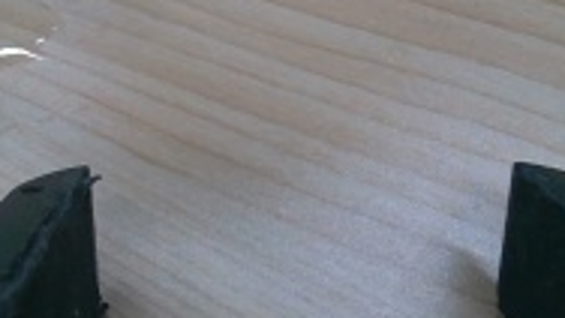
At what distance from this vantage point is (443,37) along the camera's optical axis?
0.14m

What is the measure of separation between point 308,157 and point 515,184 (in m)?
0.04

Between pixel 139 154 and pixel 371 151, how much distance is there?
0.04 metres

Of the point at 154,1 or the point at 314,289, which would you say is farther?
the point at 154,1

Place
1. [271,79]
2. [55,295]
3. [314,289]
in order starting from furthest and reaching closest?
[271,79] > [314,289] > [55,295]

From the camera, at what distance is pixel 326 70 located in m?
0.13

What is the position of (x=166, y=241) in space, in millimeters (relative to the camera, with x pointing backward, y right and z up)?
(-110, -20, -14)

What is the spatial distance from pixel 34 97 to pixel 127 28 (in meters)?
0.02

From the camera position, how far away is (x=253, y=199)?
115mm

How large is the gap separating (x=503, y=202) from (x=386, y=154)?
22 mm

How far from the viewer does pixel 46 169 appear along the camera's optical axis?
116 millimetres

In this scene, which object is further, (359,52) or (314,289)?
(359,52)

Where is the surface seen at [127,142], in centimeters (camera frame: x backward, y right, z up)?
(-12.0, -2.9, 0.3)

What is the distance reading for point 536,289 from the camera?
0.284 feet

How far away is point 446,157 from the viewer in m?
0.12

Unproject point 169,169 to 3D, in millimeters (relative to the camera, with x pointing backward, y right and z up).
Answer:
(-117, -20, -2)

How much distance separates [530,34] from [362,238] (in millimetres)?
60

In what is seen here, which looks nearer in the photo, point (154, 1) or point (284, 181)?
point (284, 181)

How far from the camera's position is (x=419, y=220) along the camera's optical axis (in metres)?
0.12

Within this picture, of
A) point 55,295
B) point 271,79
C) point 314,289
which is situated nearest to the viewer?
point 55,295

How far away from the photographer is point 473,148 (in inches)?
4.84

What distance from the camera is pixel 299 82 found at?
0.13 m
